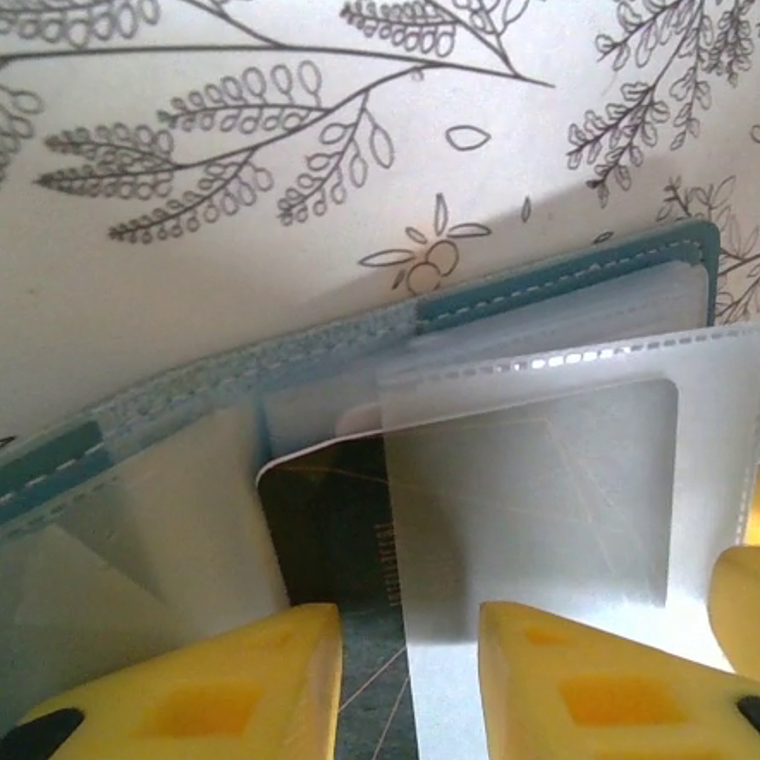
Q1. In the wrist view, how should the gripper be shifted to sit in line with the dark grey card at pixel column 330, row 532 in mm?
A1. left 10, up 18

